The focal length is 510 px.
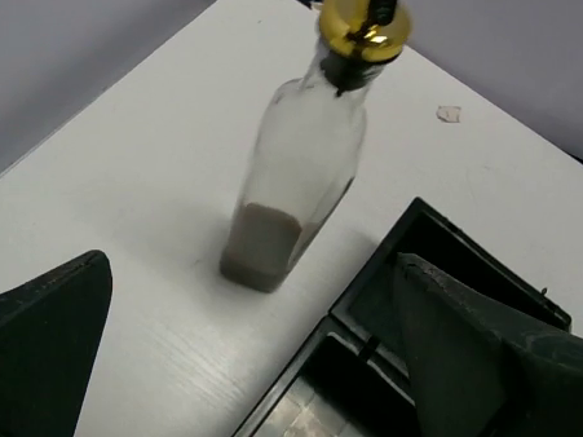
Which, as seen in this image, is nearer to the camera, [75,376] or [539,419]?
[539,419]

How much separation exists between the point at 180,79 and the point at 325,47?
31.7 cm

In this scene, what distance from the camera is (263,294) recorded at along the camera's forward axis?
0.408 meters

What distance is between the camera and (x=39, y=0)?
367 millimetres

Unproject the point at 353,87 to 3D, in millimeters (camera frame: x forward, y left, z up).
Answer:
(203, -25, 52)

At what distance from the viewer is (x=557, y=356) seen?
76mm

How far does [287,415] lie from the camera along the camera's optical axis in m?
0.372

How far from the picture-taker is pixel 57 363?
4.38 inches

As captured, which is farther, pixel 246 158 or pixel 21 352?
pixel 246 158

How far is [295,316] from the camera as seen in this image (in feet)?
1.335

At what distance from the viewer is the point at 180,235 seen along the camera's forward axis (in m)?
0.412

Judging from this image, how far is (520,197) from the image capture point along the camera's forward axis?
51.0 centimetres

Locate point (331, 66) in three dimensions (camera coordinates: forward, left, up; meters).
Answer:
(0.195, -0.015, 0.059)

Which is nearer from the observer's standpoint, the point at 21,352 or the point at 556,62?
the point at 21,352

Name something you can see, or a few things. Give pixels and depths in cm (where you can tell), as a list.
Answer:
- clear glass bottle [296, 170]
- black compartment tray [381, 407]: 34.8 cm

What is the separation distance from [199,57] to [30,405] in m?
0.440

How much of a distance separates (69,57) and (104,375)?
272mm

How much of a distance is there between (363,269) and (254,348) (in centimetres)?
11.0
